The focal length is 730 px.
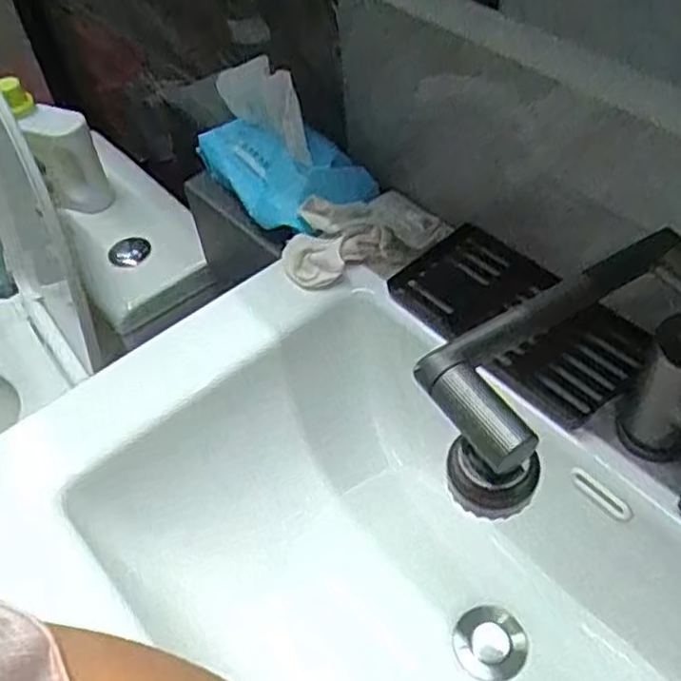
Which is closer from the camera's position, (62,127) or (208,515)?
(208,515)

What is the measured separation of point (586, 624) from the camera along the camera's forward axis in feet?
2.097

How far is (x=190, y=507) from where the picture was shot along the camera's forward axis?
0.621 meters

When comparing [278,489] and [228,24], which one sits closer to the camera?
[278,489]

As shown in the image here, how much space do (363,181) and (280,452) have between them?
0.939 feet

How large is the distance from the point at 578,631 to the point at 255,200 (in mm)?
509

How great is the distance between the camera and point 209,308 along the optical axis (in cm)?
66.0

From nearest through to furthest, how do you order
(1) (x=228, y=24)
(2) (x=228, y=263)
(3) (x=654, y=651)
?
(3) (x=654, y=651) < (2) (x=228, y=263) < (1) (x=228, y=24)

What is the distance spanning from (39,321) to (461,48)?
3.019 feet

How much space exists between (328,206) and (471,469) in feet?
1.251

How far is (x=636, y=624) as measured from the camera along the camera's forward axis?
620 millimetres

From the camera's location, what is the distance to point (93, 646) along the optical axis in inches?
11.79

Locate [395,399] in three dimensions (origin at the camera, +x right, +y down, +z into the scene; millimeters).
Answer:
(51, 55, 675)

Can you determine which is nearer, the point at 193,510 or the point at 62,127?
the point at 193,510

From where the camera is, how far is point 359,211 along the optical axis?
2.277ft

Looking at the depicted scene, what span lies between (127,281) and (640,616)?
0.724 meters

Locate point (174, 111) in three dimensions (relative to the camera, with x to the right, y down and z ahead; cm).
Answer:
(-30.4, -41.9, 133.3)

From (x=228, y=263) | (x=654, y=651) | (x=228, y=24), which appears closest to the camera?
(x=654, y=651)

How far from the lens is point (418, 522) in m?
0.684

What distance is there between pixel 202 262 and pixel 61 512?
46.2 cm

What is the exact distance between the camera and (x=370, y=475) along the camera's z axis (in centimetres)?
67.9

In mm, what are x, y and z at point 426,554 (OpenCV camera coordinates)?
(81, 201, 681)

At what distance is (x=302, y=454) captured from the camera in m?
0.659
